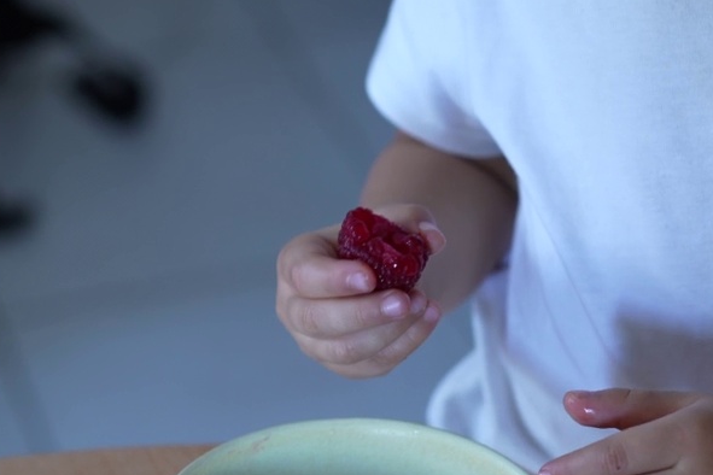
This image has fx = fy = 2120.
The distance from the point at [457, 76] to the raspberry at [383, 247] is 5in.
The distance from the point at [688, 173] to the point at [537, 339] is 4in.
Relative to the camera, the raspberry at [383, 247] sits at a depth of 25in.
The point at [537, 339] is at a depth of 30in.
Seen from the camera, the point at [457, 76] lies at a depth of 29in.
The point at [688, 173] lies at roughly 27in from the camera.
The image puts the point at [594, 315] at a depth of 29in.
